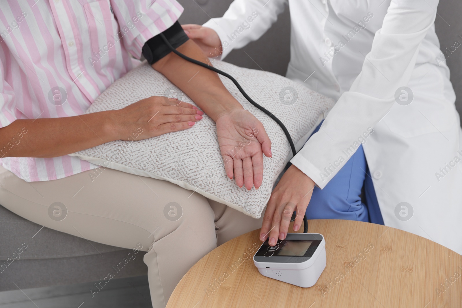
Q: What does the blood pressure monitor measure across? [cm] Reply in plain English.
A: 11.6 centimeters, roughly.
